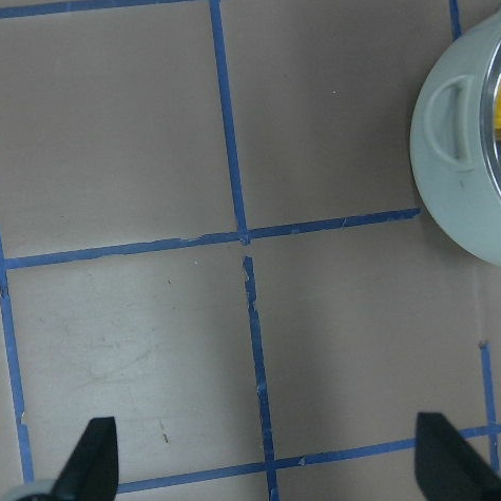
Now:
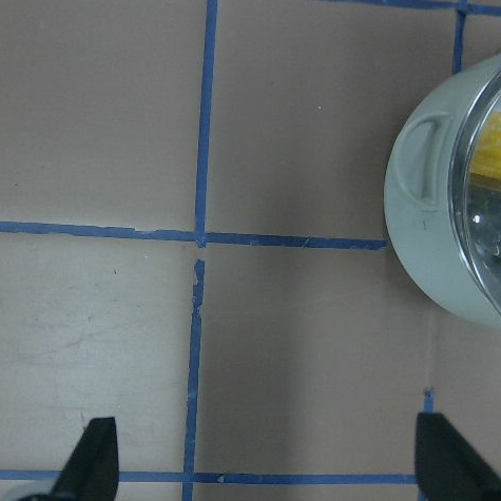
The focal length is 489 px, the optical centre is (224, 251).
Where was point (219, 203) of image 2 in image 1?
[256, 199]
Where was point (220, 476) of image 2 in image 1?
[301, 458]
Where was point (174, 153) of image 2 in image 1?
[205, 160]
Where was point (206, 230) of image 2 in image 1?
[248, 227]
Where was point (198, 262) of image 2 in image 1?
[246, 259]
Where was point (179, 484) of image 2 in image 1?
[263, 473]
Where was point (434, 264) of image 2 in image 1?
[475, 220]
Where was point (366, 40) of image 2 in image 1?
[368, 21]
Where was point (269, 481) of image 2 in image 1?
[348, 455]
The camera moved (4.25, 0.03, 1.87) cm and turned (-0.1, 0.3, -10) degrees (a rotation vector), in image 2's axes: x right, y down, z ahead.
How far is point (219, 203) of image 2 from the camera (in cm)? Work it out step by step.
In image 1: (256, 199)
Lens distortion: small
Without the rotation = (256, 199) rotated by (0.1, -0.3, 10) degrees = (262, 204)
Shift in x = 262 - 219 = 43 px
Pixels from centre = 262 - 224 = 38 px
Depth = (focal length * move right - pixels from centre * move ahead) / shift = (489 * 4.25 - 38 * 1.87) / 43 = (2078.25 - 71.06) / 43 = 2007.19 / 43 = 46.7 cm
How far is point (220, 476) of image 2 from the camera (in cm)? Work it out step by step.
In image 1: (301, 458)
Lens distortion: small
Without the rotation = (301, 458) rotated by (0.1, -0.3, 10) degrees = (261, 467)
Shift in x = 261 - 220 = 41 px
Pixels from centre = 261 - 224 = 37 px
Depth = (focal length * move right - pixels from centre * move ahead) / shift = (489 * 4.25 - 37 * 1.87) / 41 = (2078.25 - 69.19) / 41 = 2009.06 / 41 = 49.0 cm
